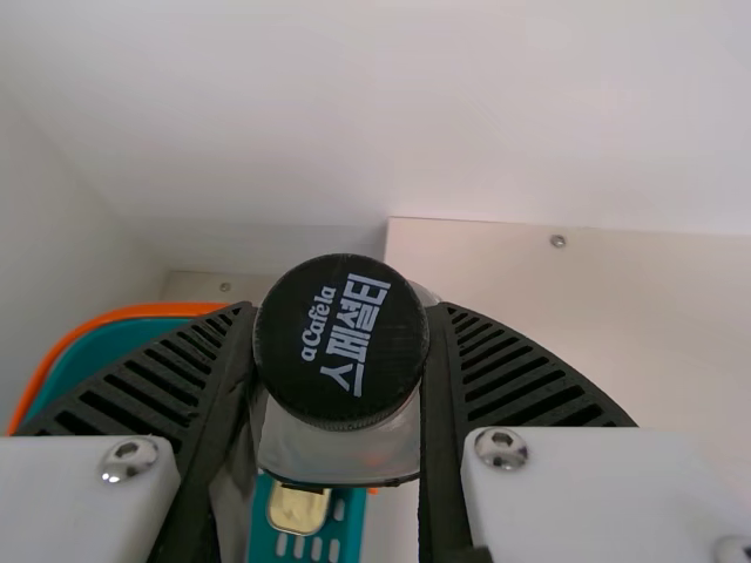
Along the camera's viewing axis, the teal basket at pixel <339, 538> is 45.2cm out.
